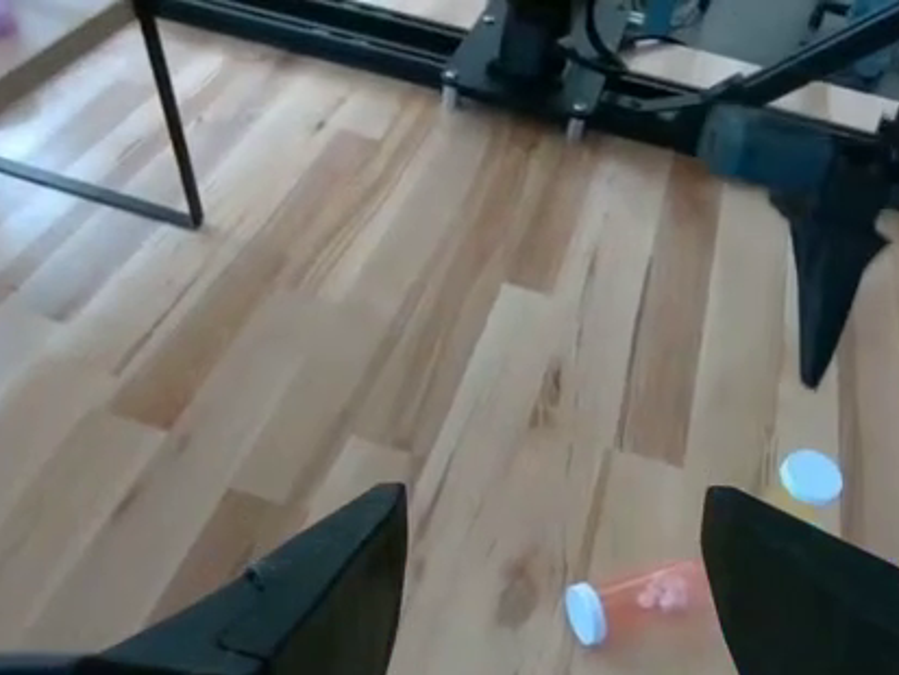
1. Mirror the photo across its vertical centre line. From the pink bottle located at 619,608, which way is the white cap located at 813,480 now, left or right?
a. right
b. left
b
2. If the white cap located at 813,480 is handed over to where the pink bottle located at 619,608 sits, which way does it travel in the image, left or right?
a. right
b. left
b
